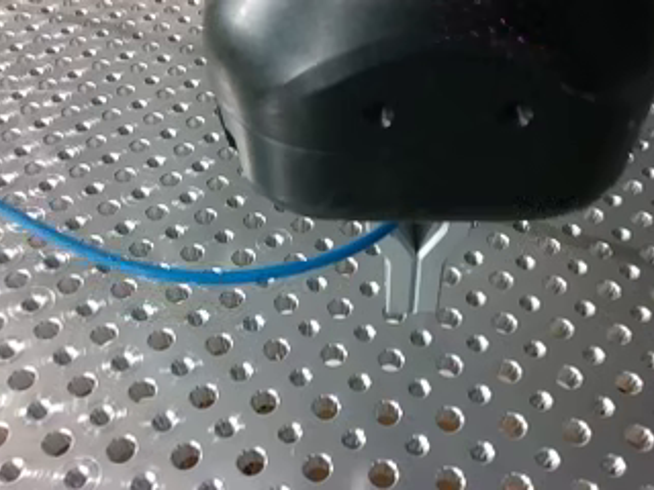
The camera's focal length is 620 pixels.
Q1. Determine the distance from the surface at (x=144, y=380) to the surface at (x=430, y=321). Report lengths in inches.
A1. That's roughly 4.0 in.

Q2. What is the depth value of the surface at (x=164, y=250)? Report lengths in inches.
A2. Looks like 9.8 in.

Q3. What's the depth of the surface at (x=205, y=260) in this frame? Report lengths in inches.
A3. That's 9.7 in.

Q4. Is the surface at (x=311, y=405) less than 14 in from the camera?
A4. Yes

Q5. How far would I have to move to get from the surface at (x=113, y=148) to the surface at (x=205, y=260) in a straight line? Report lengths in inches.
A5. My estimate is 3.3 in.

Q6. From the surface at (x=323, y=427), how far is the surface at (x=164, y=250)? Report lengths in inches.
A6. 3.9 in

